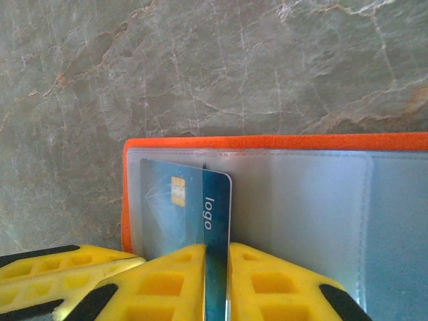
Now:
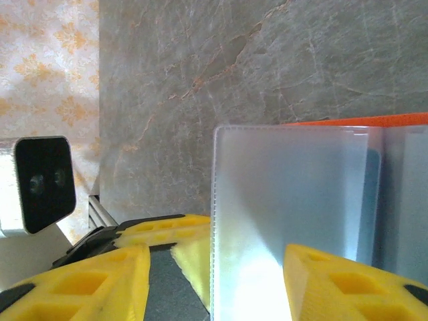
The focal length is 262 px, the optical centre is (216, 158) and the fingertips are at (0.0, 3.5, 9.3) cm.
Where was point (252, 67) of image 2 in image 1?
[118, 70]
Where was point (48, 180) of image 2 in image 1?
out of view
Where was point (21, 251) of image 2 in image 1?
out of view
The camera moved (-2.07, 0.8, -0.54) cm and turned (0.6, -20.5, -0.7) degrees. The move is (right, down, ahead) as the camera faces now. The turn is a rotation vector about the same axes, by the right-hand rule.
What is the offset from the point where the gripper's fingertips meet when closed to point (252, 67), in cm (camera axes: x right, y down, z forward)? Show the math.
Same point in image 1: (118, 70)
Lens distortion: small
Corrected for the turn = (118, 70) rotated by (-0.6, 20.5, 0.7) degrees = (217, 78)
Parallax in x = 217 - 252 = -35 px
Pixels from centre = 217 - 216 = 1 px
Depth = (focal length * move right - pixels from centre * move ahead) / parallax = (262 * (-2.07) - 1 * (-0.54)) / (-35) = (-542.34 - (-0.54)) / (-35) = -541.8 / (-35) = 15.5 cm
Right of the camera = (x - centre x) * depth / focal length = (252 - 216) * 15.5 / 262 = 2.1 cm
Down from the camera = (y - centre y) * depth / focal length = (67 - 158) * 15.5 / 262 = -5.4 cm
From the fingertips = (right, down, depth) - fingertips = (2.1, -5.4, 15.5) - (0.0, 3.5, 9.3) = (2.1, -8.9, 6.2) cm
Between the fingers? no
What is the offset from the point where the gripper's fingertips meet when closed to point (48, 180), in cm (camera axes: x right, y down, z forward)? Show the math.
Same point in image 1: out of view, so can't triangulate
Depth ≈ 12.7 cm
Right of the camera = (x - centre x) * depth / focal length = (48 - 216) * 12.7 / 262 = -8.1 cm
Down from the camera = (y - centre y) * depth / focal length = (180 - 158) * 12.7 / 262 = 1.1 cm
From the fingertips = (right, down, depth) - fingertips = (-8.1, 1.1, 12.7) - (0.0, 3.5, 9.3) = (-8.1, -2.4, 3.4) cm
Between the fingers? no
